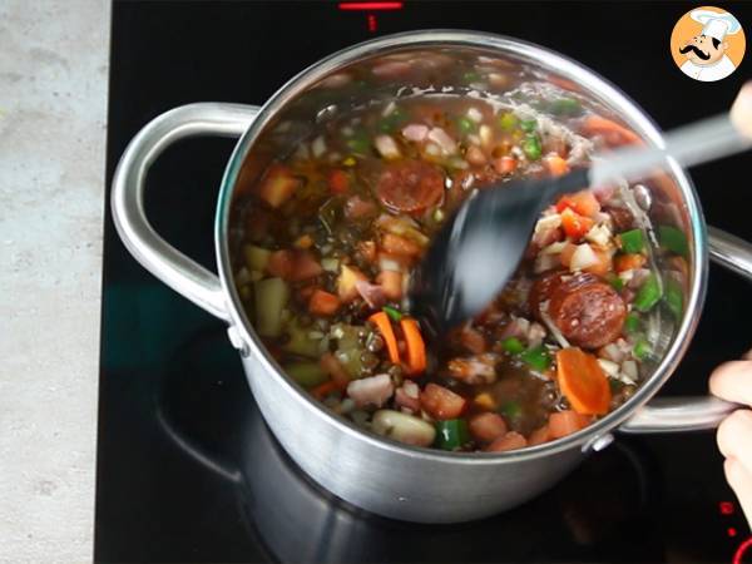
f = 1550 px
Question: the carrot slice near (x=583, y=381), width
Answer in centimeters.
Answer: Just about 2.1 centimeters.

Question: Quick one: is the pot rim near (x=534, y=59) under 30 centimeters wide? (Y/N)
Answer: Y

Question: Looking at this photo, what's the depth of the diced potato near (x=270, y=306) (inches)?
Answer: It's 28.9 inches away.

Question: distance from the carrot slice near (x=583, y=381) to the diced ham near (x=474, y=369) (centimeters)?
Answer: Straight line: 5.2 centimeters.

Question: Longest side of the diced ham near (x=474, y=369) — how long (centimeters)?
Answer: Somewhere around 2.2 centimeters.

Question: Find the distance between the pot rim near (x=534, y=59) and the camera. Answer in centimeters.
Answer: 74.6 centimeters, roughly.

